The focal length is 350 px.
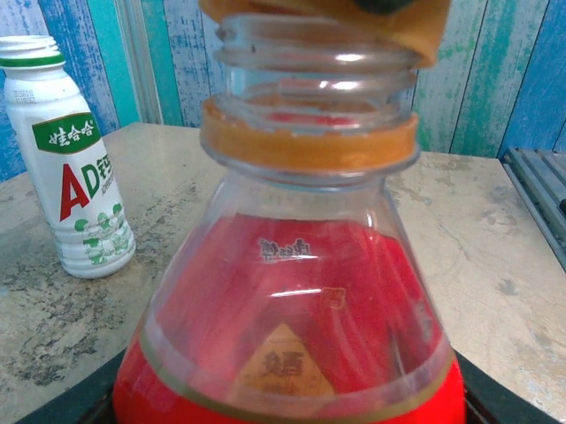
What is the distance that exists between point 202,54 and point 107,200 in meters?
0.502

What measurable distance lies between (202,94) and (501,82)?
562mm

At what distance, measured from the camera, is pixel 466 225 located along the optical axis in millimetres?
396

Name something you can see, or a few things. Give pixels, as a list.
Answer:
- small orange plastic cap (416, 31)

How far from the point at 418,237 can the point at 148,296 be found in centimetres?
28.0

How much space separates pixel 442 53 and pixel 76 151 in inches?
21.87

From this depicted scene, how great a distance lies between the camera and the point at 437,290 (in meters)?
0.307

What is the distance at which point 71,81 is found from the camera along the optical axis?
25.9cm

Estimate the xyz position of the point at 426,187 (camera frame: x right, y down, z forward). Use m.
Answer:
(0.197, -0.034, 0.478)

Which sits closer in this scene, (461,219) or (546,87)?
(461,219)

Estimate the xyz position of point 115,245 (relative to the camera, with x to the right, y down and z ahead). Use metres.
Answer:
(-0.155, 0.030, 0.314)

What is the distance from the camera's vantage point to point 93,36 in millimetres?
625

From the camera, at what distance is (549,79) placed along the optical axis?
539 mm

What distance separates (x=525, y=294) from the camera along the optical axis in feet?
0.990

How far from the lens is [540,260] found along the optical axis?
0.342m

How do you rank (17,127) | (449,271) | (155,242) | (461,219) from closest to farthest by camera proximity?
(17,127) < (449,271) < (155,242) < (461,219)

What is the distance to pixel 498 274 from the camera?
0.325 metres

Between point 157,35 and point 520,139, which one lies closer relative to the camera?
point 520,139
